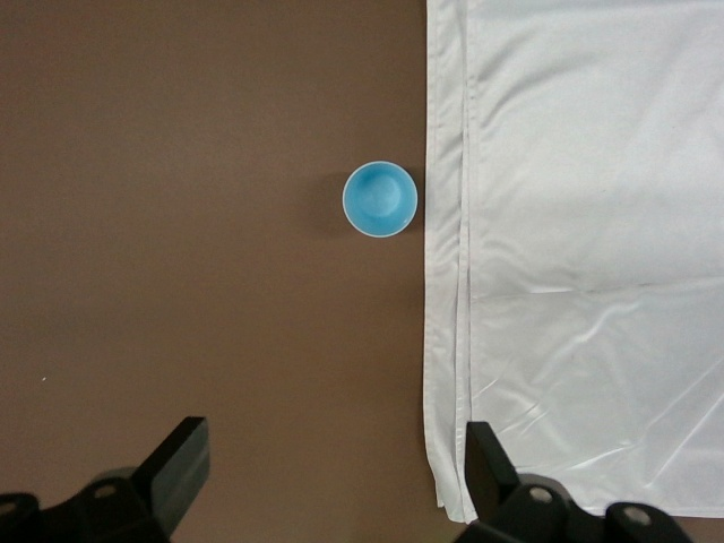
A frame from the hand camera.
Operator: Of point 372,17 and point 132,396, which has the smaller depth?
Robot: point 372,17
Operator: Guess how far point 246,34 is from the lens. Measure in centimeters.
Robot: The depth is 48.8 cm.
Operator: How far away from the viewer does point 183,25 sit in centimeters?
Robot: It's about 48.7 cm away.
